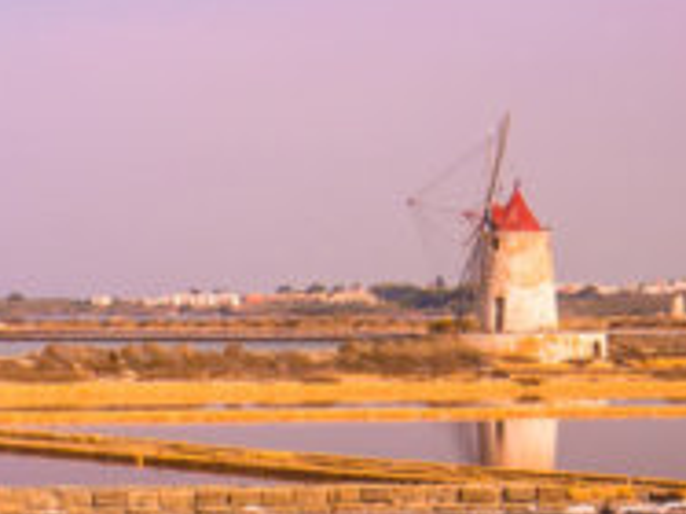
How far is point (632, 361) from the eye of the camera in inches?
2274

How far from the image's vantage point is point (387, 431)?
33.2 meters

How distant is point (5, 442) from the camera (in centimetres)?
2960

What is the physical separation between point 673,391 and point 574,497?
22801 millimetres

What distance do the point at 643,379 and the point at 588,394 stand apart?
570 cm

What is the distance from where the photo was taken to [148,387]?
1751 inches

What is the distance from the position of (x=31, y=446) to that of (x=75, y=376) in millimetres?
20972

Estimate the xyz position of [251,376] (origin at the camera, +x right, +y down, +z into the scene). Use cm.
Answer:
(-211, 273, 5048)

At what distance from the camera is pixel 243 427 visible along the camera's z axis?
3405 centimetres

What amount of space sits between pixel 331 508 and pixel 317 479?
3.53 m

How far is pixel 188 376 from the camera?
51.4 meters

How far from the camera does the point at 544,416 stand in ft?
120

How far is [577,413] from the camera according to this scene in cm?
3747

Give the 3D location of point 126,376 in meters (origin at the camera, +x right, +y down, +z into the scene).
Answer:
(-4.99, 2.75, 50.75)

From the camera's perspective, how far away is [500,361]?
52843 mm

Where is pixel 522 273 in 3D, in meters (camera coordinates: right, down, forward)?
(4.30, 0.40, 53.06)
